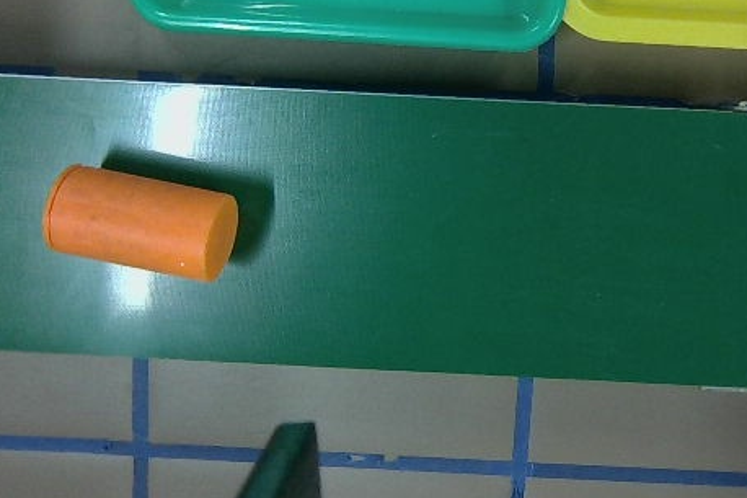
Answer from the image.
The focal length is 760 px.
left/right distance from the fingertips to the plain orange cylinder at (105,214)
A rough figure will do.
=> Left 20 cm
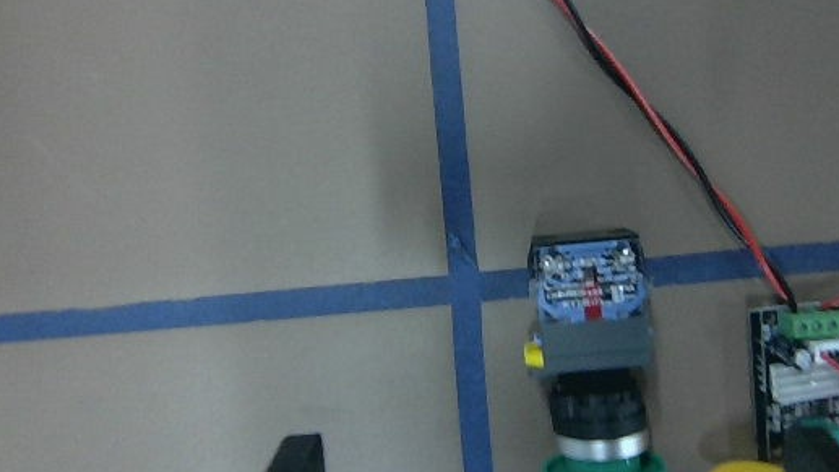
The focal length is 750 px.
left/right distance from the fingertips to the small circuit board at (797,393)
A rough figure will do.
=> Right 9 cm
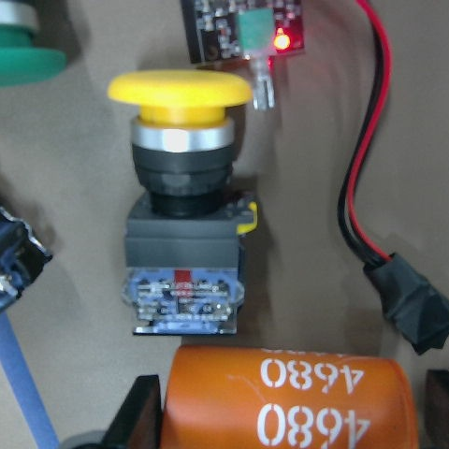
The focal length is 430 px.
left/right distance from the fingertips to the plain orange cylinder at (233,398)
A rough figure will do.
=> Left 2 cm
